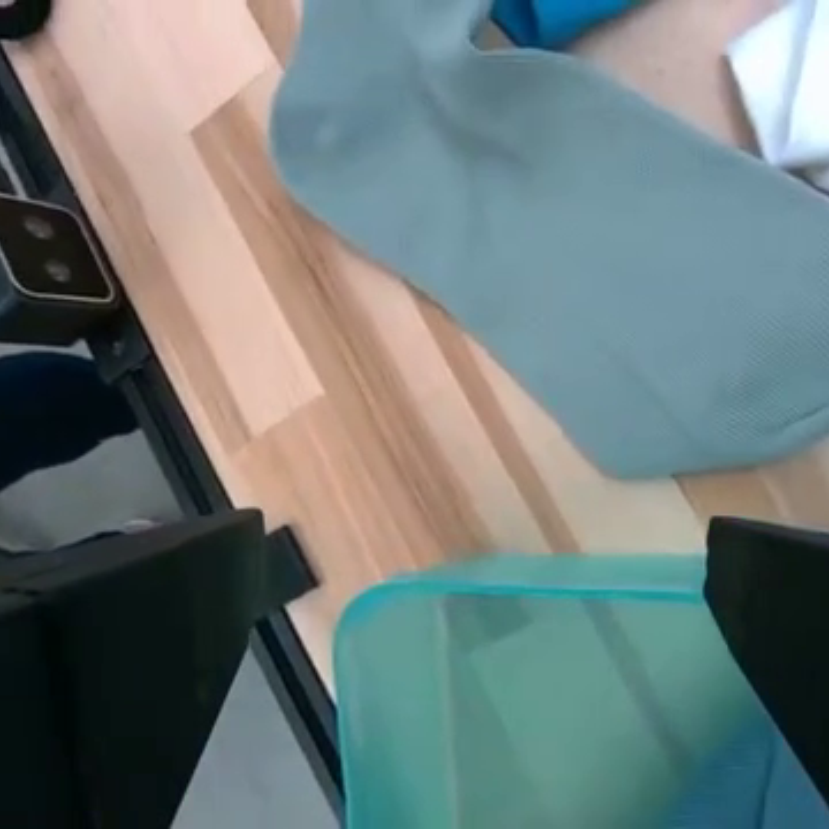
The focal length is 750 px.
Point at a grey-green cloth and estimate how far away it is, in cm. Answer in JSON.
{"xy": [694, 307], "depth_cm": 20.7}
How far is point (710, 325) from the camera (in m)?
0.205
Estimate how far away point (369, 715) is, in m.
0.206
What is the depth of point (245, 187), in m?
0.272
